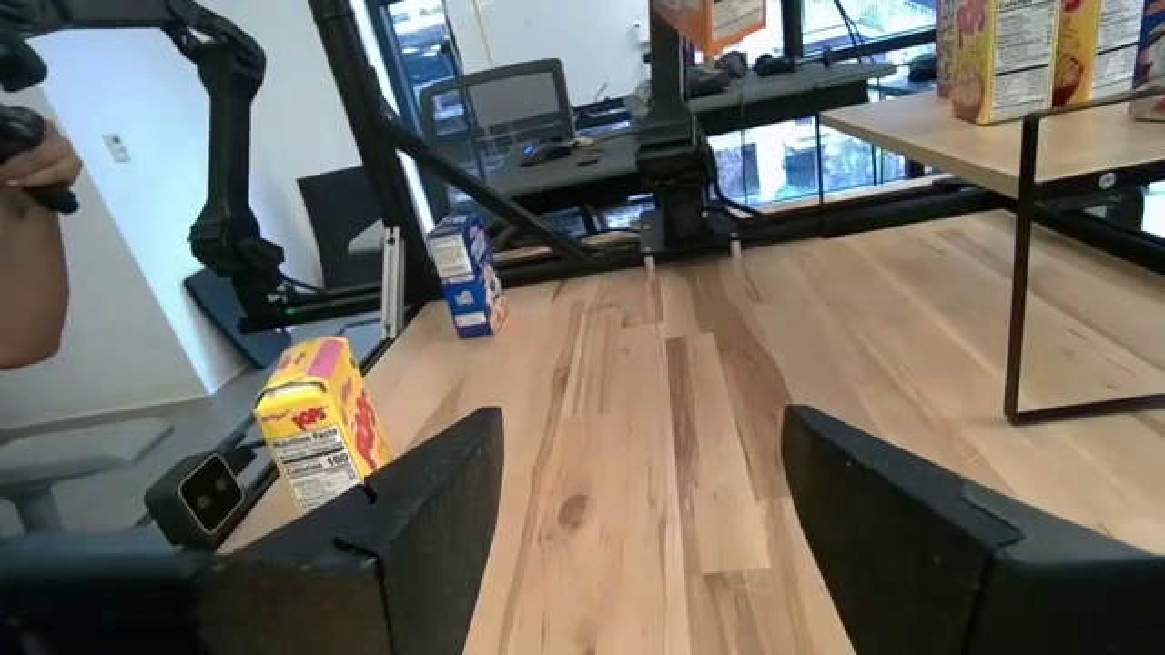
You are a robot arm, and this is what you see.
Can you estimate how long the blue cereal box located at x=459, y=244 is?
13.2 centimeters
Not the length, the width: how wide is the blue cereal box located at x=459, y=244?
6.0 centimeters
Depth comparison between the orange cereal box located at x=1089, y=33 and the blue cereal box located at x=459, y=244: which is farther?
The blue cereal box
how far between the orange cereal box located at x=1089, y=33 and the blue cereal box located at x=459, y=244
53.5 centimeters
